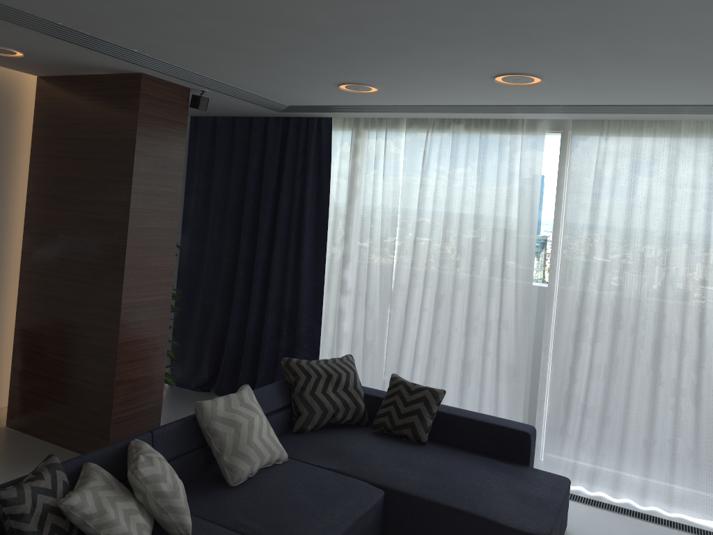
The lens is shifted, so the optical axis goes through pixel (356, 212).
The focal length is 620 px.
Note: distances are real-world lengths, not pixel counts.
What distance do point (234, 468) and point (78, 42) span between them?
2.39m

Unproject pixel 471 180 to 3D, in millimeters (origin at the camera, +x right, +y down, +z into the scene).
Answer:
(886, -246, 4760)

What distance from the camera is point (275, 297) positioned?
539cm

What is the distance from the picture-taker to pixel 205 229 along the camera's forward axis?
583cm

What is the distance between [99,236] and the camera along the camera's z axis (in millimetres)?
4107

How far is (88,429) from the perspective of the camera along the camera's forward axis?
13.4ft

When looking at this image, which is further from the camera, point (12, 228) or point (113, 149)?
point (12, 228)

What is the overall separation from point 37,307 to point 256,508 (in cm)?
239

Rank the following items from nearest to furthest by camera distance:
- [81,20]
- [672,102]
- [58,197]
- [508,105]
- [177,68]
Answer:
1. [81,20]
2. [672,102]
3. [177,68]
4. [508,105]
5. [58,197]

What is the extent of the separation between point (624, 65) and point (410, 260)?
8.25 ft

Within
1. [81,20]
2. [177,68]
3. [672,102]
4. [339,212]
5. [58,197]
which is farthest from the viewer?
[339,212]

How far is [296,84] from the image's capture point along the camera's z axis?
3945 millimetres

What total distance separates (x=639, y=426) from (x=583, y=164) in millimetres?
1804

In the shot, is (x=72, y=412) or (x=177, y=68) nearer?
(x=177, y=68)

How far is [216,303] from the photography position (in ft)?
18.6

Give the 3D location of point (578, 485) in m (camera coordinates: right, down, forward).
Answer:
(1.54, 1.89, 4.26)

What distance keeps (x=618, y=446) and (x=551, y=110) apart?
2.29 m

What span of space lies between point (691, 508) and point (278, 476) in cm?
268

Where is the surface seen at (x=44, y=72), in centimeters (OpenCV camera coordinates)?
(-218, -98, 431)

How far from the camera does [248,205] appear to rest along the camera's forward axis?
553cm

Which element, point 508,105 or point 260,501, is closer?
point 260,501

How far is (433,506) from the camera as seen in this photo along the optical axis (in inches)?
126

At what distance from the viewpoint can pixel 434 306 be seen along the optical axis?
188 inches
